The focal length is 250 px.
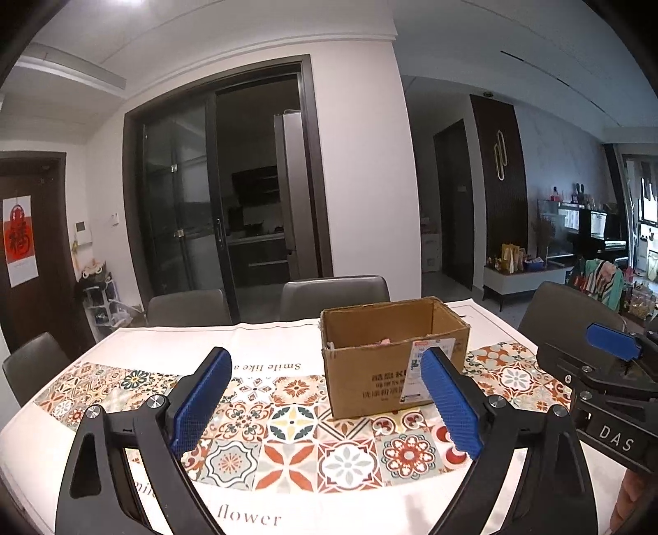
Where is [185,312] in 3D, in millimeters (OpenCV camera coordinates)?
(-525, 123, 836)

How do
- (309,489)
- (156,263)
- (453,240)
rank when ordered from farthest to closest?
(453,240), (156,263), (309,489)

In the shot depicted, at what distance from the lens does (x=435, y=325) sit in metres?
0.47

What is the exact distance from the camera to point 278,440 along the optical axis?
1.133 ft

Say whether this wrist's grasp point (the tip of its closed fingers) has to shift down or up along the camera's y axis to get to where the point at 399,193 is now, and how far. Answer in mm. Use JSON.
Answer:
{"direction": "up", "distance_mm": 572}

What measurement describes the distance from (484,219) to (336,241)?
71.43 inches

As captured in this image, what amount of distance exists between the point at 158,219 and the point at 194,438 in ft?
6.69

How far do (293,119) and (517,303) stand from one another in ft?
8.85

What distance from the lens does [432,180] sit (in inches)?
133.33

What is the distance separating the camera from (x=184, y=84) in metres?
1.20

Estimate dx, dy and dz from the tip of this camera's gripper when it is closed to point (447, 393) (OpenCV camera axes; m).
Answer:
(0.052, 0.013, -0.040)

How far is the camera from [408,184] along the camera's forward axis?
4.736 feet

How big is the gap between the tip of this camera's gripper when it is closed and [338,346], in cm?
37.8

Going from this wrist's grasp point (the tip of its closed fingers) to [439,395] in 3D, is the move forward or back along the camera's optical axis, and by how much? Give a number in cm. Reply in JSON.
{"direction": "back", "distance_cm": 3.3}

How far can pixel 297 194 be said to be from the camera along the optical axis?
5.320ft

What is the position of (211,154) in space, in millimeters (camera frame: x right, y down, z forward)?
(-789, -867, 1462)

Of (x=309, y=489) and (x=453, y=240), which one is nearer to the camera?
(x=309, y=489)

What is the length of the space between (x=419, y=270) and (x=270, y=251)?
2319mm

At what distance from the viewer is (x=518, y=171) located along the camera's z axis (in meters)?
2.02

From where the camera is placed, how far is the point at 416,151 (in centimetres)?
336.9

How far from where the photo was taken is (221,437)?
349 mm

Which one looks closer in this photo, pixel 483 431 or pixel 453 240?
pixel 483 431

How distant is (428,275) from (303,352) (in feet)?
10.74

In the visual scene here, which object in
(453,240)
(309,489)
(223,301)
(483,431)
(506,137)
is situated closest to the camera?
(483,431)

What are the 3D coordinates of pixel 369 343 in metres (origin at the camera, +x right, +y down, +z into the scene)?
(0.088, 0.127, 0.494)

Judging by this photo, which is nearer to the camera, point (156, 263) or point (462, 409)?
point (462, 409)

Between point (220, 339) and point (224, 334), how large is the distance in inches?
1.42
